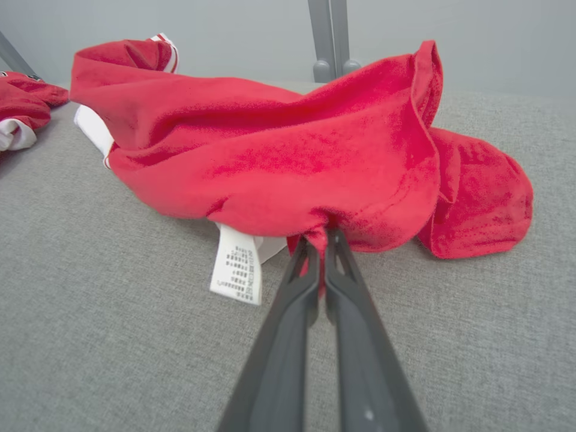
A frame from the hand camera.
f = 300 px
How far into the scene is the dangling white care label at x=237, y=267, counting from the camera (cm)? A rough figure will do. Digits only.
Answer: 13
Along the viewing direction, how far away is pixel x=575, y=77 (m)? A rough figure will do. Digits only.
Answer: 0.46
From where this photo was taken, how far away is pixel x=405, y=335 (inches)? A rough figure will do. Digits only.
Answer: 6
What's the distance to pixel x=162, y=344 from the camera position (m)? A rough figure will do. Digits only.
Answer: 0.18
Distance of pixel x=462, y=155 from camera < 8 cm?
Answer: no
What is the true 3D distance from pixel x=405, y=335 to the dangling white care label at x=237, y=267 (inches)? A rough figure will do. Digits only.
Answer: 4
